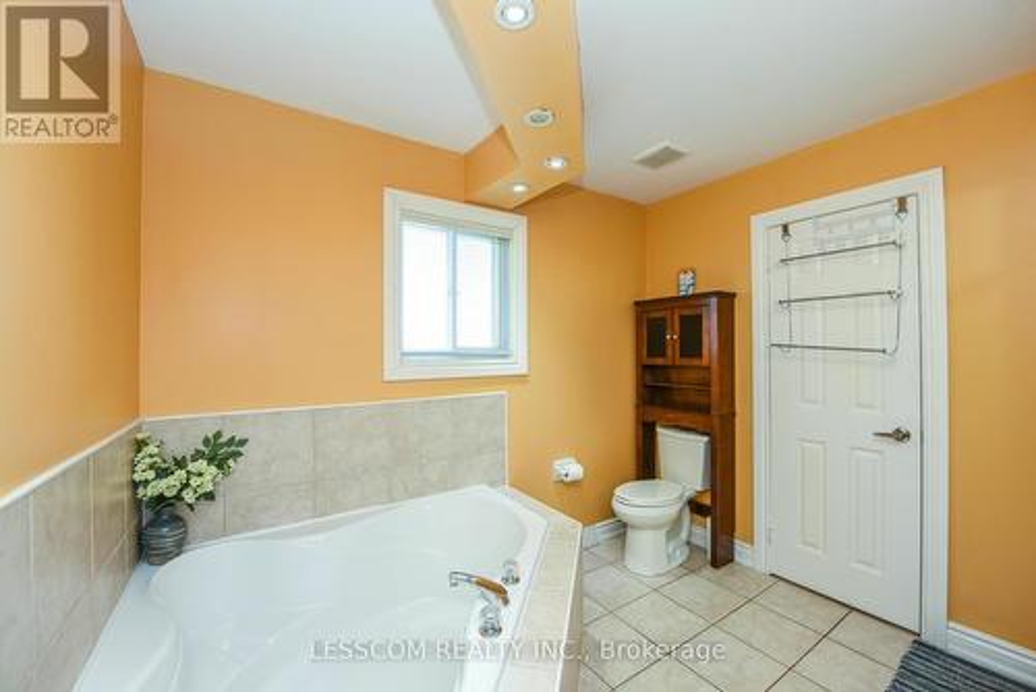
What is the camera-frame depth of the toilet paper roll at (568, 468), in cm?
263.9
